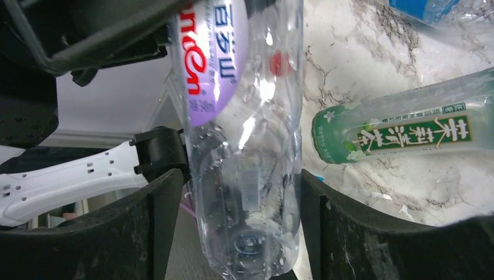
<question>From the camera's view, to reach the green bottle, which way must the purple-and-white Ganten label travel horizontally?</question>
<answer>right</answer>
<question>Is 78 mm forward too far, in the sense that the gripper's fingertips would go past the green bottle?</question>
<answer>yes</answer>
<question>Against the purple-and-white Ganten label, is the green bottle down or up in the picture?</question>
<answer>down</answer>
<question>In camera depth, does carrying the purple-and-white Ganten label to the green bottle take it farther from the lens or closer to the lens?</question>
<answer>farther</answer>
